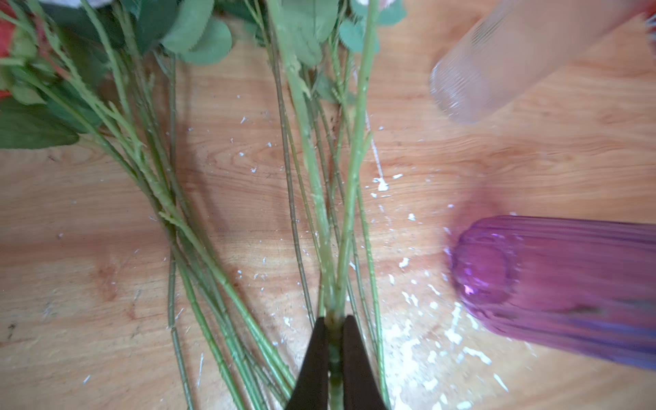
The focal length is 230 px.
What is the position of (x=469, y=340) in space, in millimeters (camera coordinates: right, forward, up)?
(139, 234, -137)

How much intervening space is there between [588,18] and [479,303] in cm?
22.0

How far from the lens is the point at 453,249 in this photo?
249mm

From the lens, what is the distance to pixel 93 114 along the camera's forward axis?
0.177 m

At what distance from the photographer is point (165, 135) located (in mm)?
203

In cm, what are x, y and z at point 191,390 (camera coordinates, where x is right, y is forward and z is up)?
(-11.0, 17.6, -13.9)

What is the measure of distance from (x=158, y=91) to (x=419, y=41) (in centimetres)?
29.1

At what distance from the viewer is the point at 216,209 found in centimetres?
20.2

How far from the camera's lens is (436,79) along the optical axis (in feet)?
0.886

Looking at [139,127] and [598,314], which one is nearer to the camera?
[598,314]

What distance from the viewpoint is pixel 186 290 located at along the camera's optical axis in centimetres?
18.3

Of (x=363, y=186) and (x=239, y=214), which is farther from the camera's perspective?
(x=363, y=186)

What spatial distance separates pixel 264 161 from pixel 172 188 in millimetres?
77

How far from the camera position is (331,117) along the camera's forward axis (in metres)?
0.242

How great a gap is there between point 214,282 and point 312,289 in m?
0.083

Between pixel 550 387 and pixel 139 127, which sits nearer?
pixel 139 127

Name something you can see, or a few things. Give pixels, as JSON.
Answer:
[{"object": "green stem", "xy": [350, 198]}]

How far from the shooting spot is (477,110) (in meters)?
0.257
